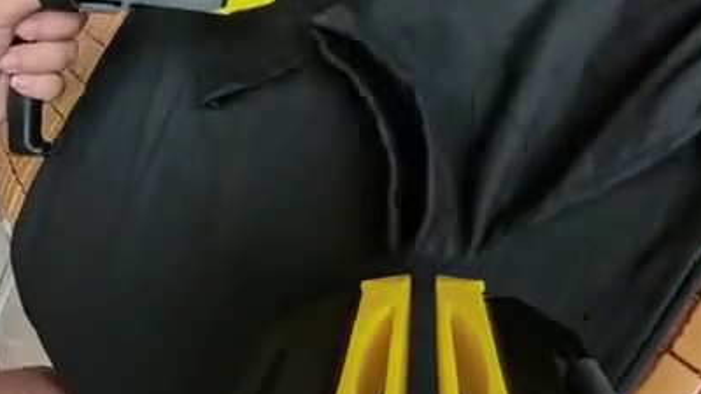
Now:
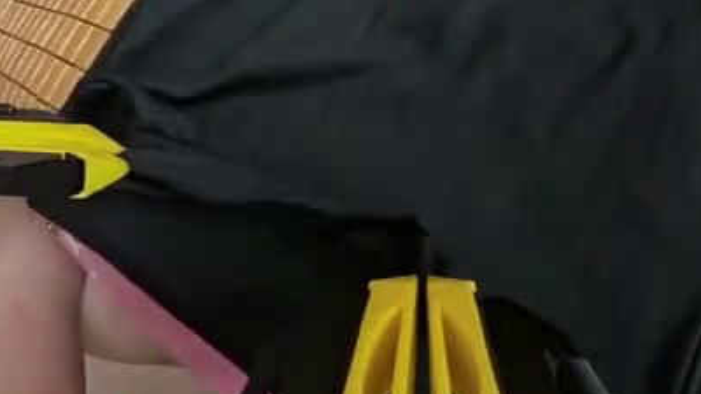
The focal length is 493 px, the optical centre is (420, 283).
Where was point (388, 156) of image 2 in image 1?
[208, 322]
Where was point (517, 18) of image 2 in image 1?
[331, 188]
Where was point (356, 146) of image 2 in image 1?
[190, 305]
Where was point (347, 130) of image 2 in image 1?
[186, 287]
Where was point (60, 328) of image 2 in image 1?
[32, 375]
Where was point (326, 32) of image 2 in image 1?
[187, 178]
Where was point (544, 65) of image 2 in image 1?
[339, 252]
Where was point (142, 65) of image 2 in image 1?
[72, 176]
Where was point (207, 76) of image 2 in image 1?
[109, 202]
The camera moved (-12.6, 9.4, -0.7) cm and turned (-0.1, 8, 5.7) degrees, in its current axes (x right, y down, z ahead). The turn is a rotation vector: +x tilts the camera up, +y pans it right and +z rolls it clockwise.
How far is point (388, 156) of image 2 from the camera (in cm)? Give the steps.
Same point in image 1: (208, 322)
Lens distortion: too large to triangulate
Estimated depth ≈ 23.5 cm
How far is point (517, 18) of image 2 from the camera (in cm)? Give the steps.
Same point in image 1: (331, 188)
Lens distortion: too large to triangulate
Estimated depth ≈ 22.5 cm
